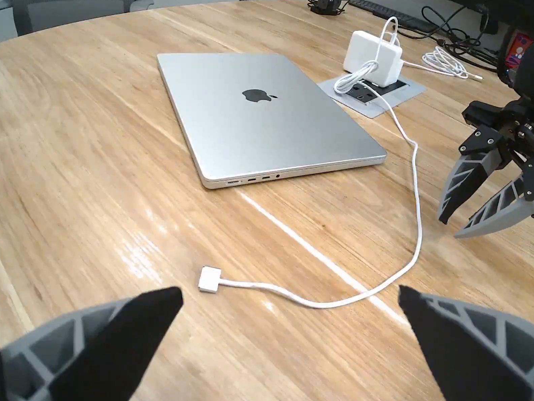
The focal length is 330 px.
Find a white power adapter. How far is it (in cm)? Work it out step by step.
Location: (363, 44)
Edges: (347, 49), (400, 70)
Span in the image = sqrt((400 - 347)**2 + (70 - 49)**2) = 57 px
Physical span ~ 10.4 cm
Depth = focal length * physical span / span in the image = 330 * 10.4 / 57 = 60.2 cm
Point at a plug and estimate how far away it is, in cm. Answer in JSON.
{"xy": [208, 281], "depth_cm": 23.3}
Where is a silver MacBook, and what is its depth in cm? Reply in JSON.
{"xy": [256, 121], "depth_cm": 38.3}
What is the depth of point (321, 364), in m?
0.211
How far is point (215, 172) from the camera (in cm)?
30.3
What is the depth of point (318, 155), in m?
0.357
